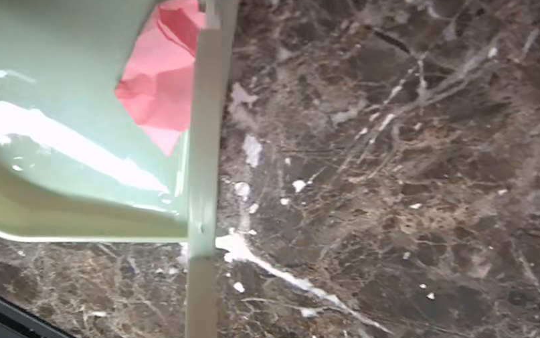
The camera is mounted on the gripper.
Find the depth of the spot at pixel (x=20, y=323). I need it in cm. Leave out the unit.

25.4

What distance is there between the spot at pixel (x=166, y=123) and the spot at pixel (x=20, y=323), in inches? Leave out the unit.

6.4

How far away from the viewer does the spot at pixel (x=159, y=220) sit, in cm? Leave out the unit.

22.2

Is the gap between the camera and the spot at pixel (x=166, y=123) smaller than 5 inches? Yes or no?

No

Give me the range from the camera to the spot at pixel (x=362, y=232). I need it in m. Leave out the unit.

0.235

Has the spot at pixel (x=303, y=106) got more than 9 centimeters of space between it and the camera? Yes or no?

Yes

